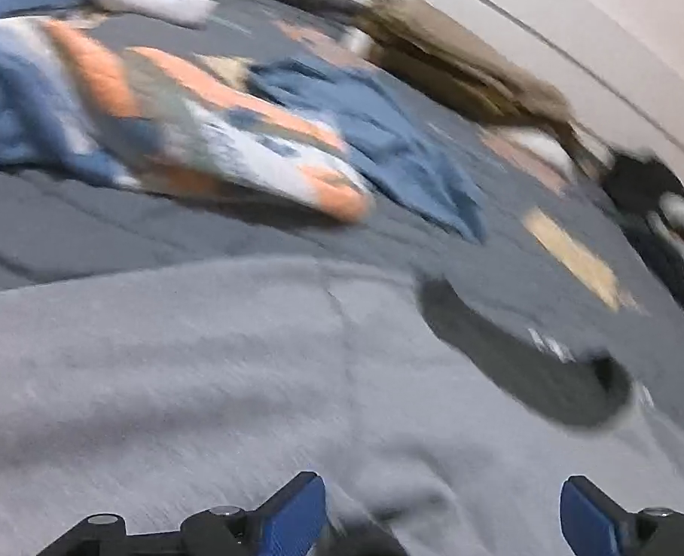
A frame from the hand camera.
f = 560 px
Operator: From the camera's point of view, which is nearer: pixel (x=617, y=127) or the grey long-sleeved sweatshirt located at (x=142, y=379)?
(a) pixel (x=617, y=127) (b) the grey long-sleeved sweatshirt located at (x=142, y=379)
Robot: b
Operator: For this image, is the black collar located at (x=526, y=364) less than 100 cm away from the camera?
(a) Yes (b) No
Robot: a
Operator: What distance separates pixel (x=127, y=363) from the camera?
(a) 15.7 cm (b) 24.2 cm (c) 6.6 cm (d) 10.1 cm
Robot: b
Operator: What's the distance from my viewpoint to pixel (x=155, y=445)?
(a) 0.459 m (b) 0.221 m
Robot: b
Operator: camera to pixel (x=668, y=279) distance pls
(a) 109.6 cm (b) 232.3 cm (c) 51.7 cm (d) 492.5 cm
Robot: a
